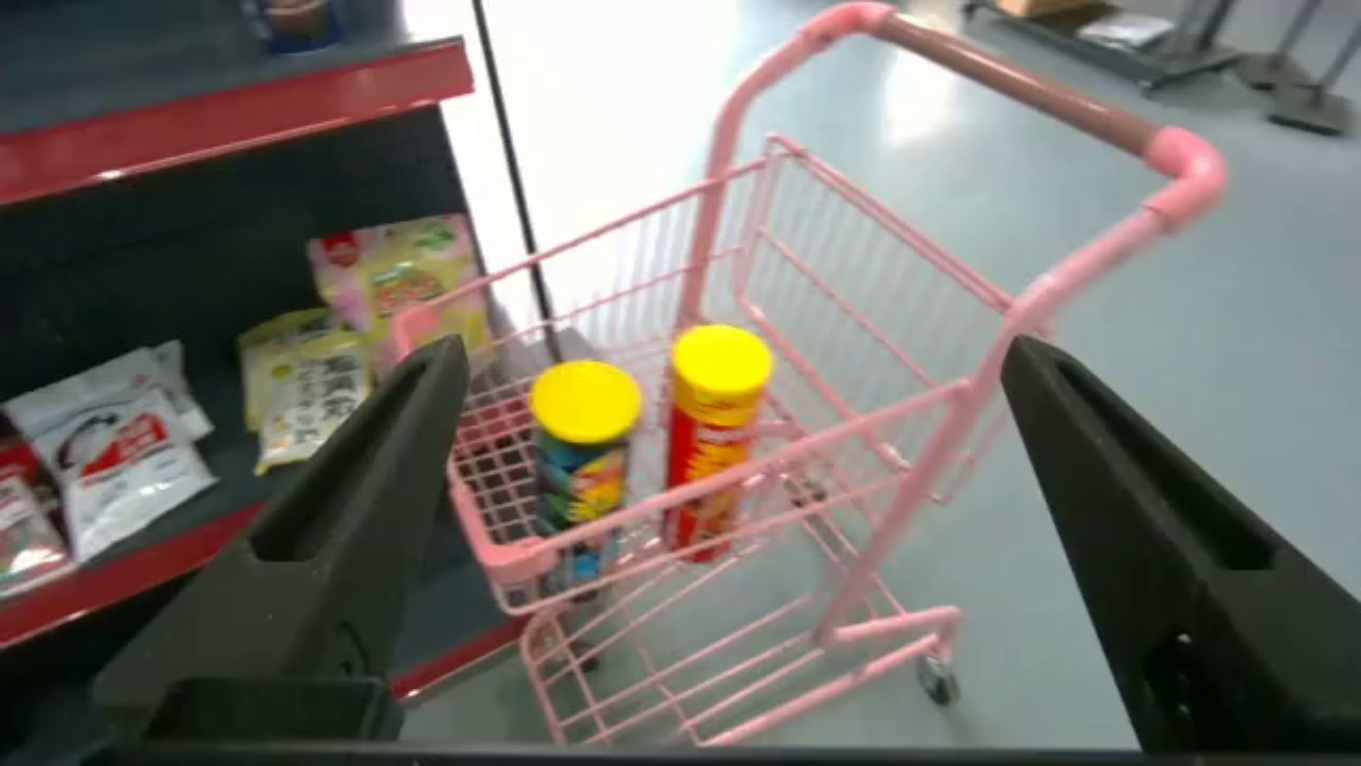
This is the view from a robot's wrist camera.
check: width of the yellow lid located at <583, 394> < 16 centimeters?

yes

